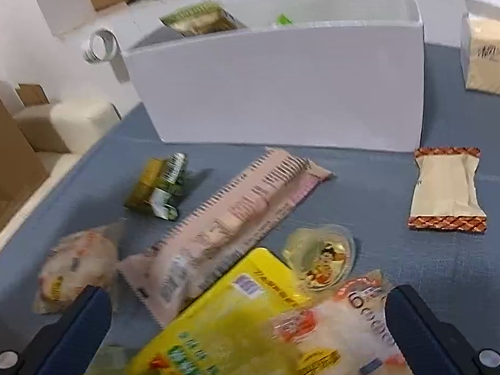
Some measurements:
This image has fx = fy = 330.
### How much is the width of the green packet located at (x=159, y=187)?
approx. 0.041m

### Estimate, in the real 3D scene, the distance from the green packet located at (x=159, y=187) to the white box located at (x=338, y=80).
approx. 0.174m

